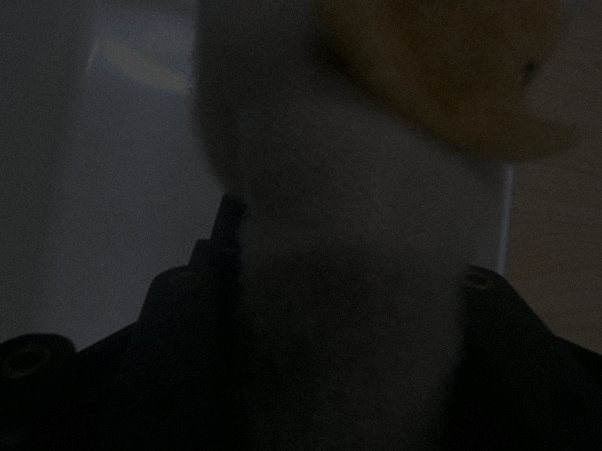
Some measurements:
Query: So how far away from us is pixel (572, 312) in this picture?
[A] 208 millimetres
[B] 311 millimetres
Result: B
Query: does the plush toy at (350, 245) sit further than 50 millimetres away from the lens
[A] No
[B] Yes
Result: B
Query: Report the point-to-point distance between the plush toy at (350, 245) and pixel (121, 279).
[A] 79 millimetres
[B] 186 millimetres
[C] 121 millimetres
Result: B
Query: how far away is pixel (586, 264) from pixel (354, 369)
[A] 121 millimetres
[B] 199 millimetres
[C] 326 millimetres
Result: C
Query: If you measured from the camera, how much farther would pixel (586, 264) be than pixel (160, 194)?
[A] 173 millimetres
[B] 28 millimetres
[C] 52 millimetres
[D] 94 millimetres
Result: D
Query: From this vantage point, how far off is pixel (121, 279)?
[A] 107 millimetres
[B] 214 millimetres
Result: B
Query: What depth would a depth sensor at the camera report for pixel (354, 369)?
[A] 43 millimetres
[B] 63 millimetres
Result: B
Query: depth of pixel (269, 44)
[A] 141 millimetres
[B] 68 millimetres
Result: B
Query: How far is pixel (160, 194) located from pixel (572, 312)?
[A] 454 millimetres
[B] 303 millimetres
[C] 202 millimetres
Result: B
